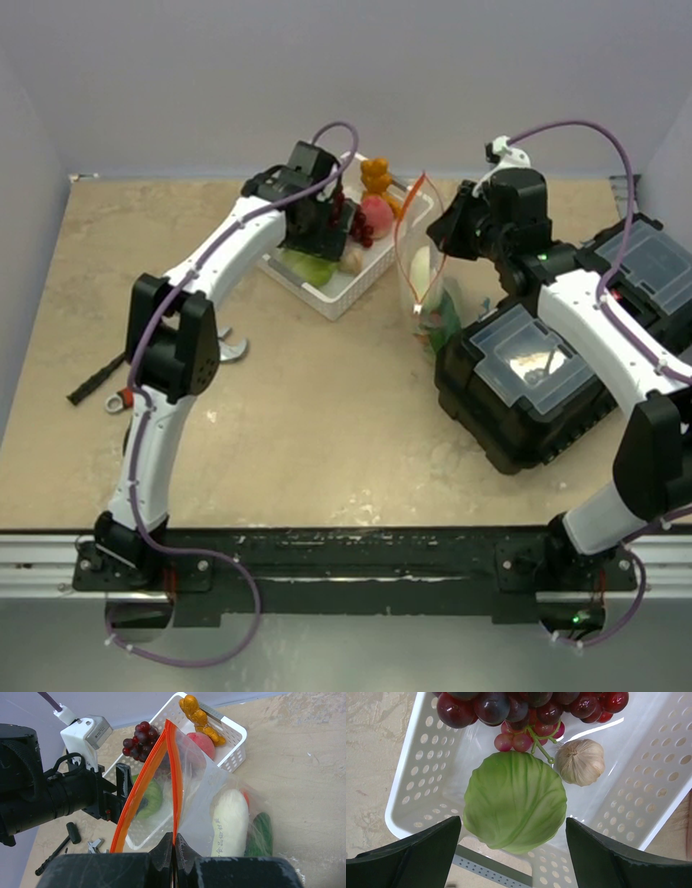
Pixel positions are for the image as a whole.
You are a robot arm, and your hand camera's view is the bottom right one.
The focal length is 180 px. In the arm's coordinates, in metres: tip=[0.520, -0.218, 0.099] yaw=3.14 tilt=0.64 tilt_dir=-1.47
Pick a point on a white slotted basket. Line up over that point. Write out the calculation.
White slotted basket: at (419, 773)
Spot straight below the gripper: (512, 819)
Offset right in the picture ≈ -0.088 m
Offset up in the picture ≈ 0.036 m
Picture right, in the arm's axes = (cos(yaw), sin(yaw)) = (cos(3.14), sin(3.14)) = (-1.000, 0.002)
Picture up, in the arm's axes = (-sin(yaw), cos(yaw)) = (-0.002, -1.000)
Move = offset right · picture right + offset up · picture up = -0.088 · (-1.000, 0.002) + 0.036 · (-0.002, -1.000) = (0.088, -0.036) m
Goal = tip + move = (0.520, -0.218) + (0.088, -0.036) = (0.608, -0.254) m
Distance to move = √(0.088² + (-0.036)²) = 0.095 m
Lined up before the move (within 0.02 m)? 0.095 ≥ 0.02, so no
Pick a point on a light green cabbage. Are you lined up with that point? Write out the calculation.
Light green cabbage: at (516, 804)
Spot straight below the gripper: (512, 819)
Offset right in the picture ≈ 0.003 m
Offset up in the picture ≈ 0.016 m
Picture right, in the arm's axes = (cos(yaw), sin(yaw)) = (cos(3.14), sin(3.14)) = (-1.000, 0.002)
Picture up, in the arm's axes = (-sin(yaw), cos(yaw)) = (-0.002, -1.000)
Move = offset right · picture right + offset up · picture up = 0.003 · (-1.000, 0.002) + 0.016 · (-0.002, -1.000) = (-0.003, -0.016) m
Goal = tip + move = (0.520, -0.218) + (-0.003, -0.016) = (0.517, -0.234) m
Distance to move = √((-0.003)² + (-0.016)²) = 0.016 m
Lined up (within 0.02 m)? 0.016 < 0.02, so yes
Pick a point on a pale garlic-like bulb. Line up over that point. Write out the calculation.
Pale garlic-like bulb: at (581, 761)
Spot straight below the gripper: (512, 819)
Offset right in the picture ≈ 0.062 m
Offset up in the picture ≈ 0.048 m
Picture right, in the arm's axes = (cos(yaw), sin(yaw)) = (cos(3.14), sin(3.14)) = (-1.000, 0.002)
Picture up, in the arm's axes = (-sin(yaw), cos(yaw)) = (-0.002, -1.000)
Move = offset right · picture right + offset up · picture up = 0.062 · (-1.000, 0.002) + 0.048 · (-0.002, -1.000) = (-0.062, -0.048) m
Goal = tip + move = (0.520, -0.218) + (-0.062, -0.048) = (0.458, -0.266) m
Distance to move = √((-0.062)² + (-0.048)²) = 0.078 m
Lined up before the move (within 0.02 m)? 0.078 ≥ 0.02, so no
